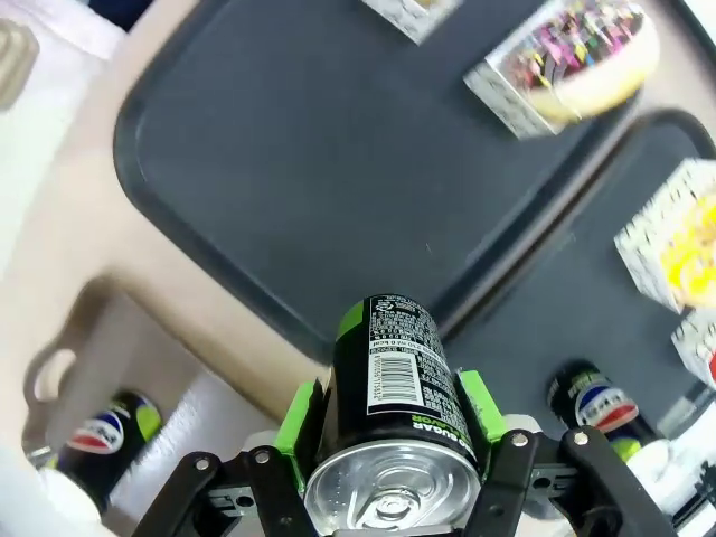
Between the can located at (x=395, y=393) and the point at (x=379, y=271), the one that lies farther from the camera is the point at (x=379, y=271).
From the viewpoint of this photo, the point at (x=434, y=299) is 0.273 m away.
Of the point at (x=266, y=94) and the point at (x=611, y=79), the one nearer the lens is the point at (x=611, y=79).
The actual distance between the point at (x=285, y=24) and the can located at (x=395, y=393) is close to 0.231 m.
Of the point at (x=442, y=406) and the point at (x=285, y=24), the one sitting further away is the point at (x=285, y=24).
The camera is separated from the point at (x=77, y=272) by 0.262 m.
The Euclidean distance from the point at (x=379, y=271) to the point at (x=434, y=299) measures 0.043 m.
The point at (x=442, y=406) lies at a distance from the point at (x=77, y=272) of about 0.294 m.
